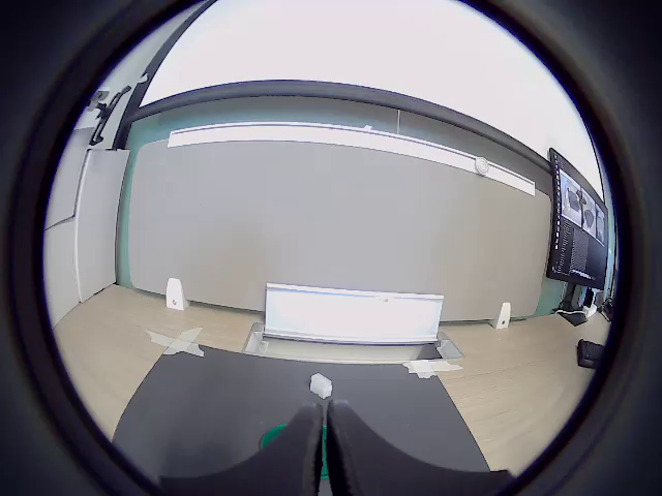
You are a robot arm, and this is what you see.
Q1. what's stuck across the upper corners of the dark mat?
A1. there are strips of pale, whitish tape across them.

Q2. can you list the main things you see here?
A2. dark mat, small white block, green round object, monitor, tape, grey panel, wooden desk

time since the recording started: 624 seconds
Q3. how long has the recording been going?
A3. 624 seconds

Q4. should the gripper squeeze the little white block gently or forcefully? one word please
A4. gently

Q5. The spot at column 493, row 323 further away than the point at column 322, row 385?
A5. Yes

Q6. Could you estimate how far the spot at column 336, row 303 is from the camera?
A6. 48.9 centimetres from the camera.

